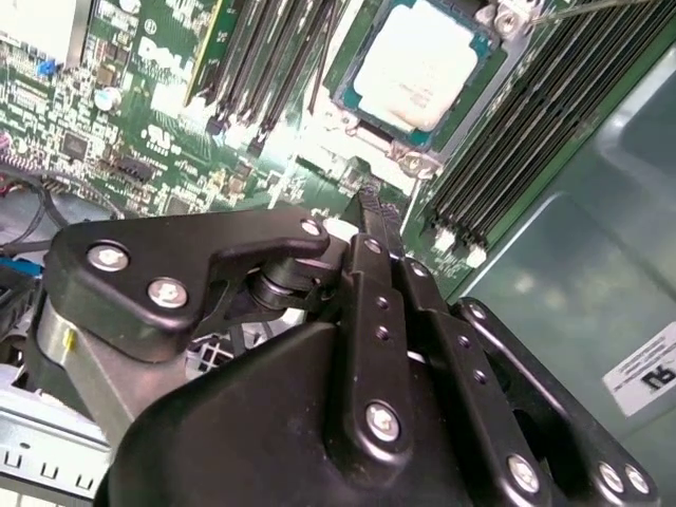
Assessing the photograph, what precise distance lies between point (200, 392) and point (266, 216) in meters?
0.06

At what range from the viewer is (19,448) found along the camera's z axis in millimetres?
213

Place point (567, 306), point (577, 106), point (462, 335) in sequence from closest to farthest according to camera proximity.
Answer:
point (462, 335) < point (567, 306) < point (577, 106)

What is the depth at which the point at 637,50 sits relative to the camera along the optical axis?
7.01 inches

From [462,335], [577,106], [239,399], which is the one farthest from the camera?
[577,106]

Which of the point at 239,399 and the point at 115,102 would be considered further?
the point at 115,102

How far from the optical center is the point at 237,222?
0.326 ft

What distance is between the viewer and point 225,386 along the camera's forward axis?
63 mm

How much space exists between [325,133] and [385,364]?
14.3 centimetres

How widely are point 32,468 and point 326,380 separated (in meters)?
0.24

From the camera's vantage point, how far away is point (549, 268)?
0.621 ft

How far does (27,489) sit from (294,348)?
24.9cm

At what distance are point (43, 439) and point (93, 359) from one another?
198mm

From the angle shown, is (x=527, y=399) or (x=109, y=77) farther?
(x=109, y=77)

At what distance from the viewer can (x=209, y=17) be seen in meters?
0.18

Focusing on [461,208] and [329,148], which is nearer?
[329,148]

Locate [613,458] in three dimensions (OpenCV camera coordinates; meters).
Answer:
(0.057, 0.043, 0.085)

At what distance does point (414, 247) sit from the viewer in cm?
23.7

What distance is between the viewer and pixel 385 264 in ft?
0.38

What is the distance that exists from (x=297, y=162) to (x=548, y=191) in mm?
128

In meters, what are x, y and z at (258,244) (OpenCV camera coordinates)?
(-0.018, -0.002, 0.096)

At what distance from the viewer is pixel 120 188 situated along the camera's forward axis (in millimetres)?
225

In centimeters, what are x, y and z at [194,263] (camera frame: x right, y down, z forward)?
(-2.7, 0.2, 8.0)
